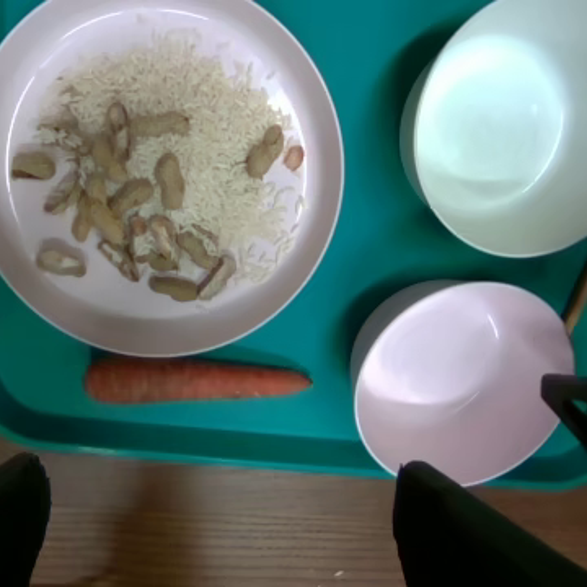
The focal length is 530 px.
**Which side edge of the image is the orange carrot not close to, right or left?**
right

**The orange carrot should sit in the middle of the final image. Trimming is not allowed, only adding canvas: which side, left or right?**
left

